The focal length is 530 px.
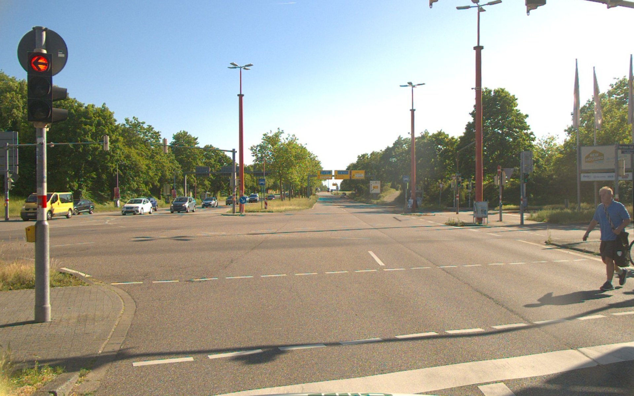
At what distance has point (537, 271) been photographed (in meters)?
11.6

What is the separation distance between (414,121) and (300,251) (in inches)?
1664

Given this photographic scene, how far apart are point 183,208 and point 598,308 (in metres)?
45.8

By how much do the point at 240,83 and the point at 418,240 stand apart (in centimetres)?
3265

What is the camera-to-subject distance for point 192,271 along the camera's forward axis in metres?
11.3

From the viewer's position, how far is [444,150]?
72094 mm

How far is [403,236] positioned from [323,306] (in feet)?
43.4

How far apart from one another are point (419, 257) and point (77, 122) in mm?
59404

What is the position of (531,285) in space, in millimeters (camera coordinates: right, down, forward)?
(3769, 1563, 9620)

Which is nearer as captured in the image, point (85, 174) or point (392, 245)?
point (392, 245)

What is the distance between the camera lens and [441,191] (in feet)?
257

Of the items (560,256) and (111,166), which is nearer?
(560,256)

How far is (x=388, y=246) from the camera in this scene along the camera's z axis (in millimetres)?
16782

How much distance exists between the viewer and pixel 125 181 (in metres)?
75.0

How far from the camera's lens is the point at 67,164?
67.6 m

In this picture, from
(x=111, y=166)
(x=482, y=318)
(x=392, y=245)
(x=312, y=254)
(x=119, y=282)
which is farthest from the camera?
(x=111, y=166)

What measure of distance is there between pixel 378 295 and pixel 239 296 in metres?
2.22

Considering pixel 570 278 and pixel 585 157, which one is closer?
pixel 570 278

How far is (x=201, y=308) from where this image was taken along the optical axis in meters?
7.51

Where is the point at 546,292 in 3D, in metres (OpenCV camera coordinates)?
(3.78, 1.57, 9.00)

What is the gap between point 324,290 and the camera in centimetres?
910

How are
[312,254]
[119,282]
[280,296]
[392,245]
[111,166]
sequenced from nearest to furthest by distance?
1. [280,296]
2. [119,282]
3. [312,254]
4. [392,245]
5. [111,166]

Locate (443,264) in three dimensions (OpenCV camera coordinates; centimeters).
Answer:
(286, 156, 1252)
